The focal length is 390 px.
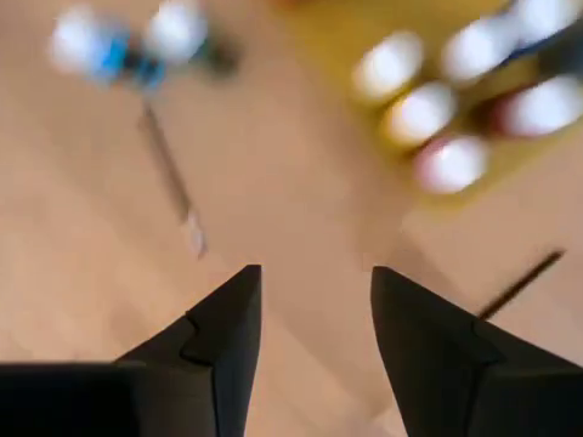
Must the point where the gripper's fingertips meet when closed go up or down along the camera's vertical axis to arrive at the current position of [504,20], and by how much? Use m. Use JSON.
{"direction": "up", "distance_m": 0.125}

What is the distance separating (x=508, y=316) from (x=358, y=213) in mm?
153

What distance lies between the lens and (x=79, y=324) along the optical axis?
1.284 feet

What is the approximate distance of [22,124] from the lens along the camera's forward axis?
0.360m

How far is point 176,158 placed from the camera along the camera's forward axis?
0.348 m

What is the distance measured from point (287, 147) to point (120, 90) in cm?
15.6

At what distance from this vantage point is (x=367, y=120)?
1.054 ft

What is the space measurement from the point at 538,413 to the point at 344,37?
31.3cm

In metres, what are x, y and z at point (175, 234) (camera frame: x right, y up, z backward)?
(-0.107, -0.015, -0.361)

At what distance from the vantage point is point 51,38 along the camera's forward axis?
1.124 feet

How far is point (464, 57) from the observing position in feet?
0.709

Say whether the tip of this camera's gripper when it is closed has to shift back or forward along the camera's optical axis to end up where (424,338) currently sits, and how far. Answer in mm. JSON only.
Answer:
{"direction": "back", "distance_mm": 34}

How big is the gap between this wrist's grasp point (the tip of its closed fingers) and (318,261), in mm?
240

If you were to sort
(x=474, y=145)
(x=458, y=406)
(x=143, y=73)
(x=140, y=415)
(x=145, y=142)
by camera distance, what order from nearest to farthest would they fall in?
(x=140, y=415) → (x=458, y=406) → (x=474, y=145) → (x=143, y=73) → (x=145, y=142)

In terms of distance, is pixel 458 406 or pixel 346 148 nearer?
pixel 458 406

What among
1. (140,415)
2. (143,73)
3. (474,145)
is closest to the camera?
(140,415)

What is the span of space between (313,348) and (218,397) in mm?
315

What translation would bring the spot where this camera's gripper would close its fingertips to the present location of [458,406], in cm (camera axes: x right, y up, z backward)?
(1.9, -1.3, 4.5)

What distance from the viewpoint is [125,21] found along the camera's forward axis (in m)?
0.332

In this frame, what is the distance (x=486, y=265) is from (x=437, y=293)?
45mm

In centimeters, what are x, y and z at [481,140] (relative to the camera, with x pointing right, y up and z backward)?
(15.0, 6.2, -31.3)

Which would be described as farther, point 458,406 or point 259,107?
point 259,107

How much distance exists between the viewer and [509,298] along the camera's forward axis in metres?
0.332

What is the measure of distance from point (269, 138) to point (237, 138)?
27mm

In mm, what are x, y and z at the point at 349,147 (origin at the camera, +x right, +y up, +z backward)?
(47, 59, -327)

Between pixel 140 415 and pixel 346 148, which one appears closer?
pixel 140 415

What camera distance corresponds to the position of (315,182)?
336mm
